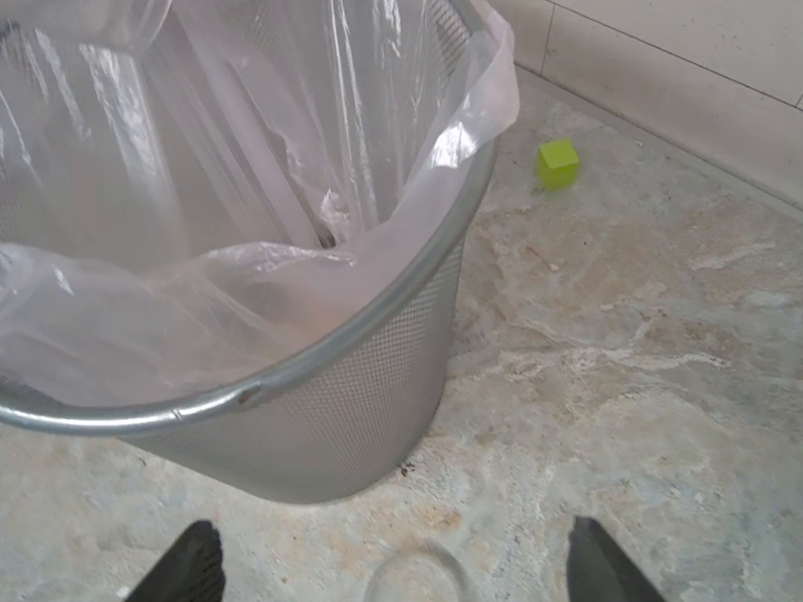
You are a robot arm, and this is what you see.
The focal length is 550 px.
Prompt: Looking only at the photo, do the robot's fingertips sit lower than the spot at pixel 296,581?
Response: No.

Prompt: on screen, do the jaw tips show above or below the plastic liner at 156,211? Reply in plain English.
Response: The jaw tips appear below the plastic liner at 156,211 in the picture.

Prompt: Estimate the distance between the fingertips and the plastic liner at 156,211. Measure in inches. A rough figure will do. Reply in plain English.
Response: The plastic liner at 156,211 lies roughly 11 in from the fingertips.

